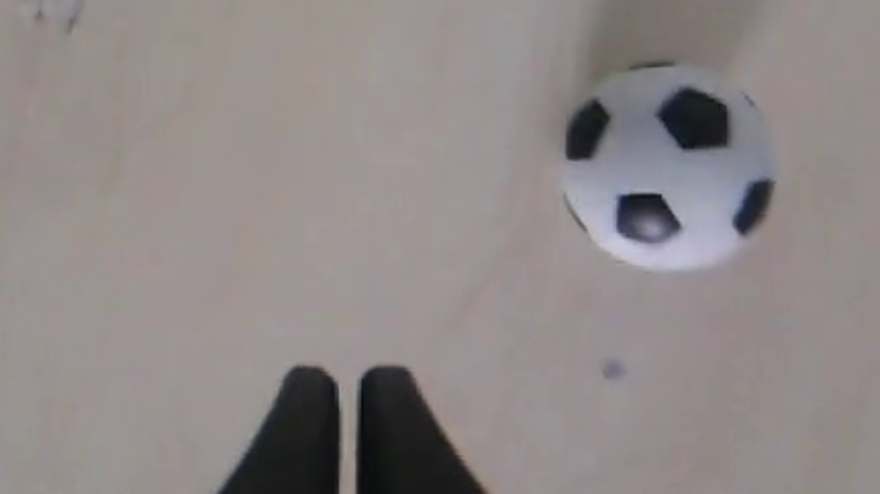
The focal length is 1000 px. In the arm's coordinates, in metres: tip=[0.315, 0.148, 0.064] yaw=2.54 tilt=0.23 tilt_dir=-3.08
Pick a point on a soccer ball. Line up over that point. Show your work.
Soccer ball: at (670, 164)
Going straight down, the gripper lands at: (289, 261)
Offset right in the picture ~ 0.056 m
Offset up in the picture ~ 0.025 m
Picture right, in the arm's axes = (cos(yaw), sin(yaw)) = (cos(2.54), sin(2.54)) = (-0.824, 0.566)
Picture up, in the arm's axes = (-sin(yaw), cos(yaw)) = (-0.566, -0.824)
Move = offset right * picture right + offset up * picture up = 0.056 * (-0.824, 0.566) + 0.025 * (-0.566, -0.824) = (-0.060, 0.011) m
New position = tip + move = (0.315, 0.148) + (-0.060, 0.011) = (0.255, 0.159) m
Length of the move = sqrt((-0.060)**2 + 0.011**2) = 0.061 m
Lined up already (within 0.02 m)? 0.061 >= 0.02, so no
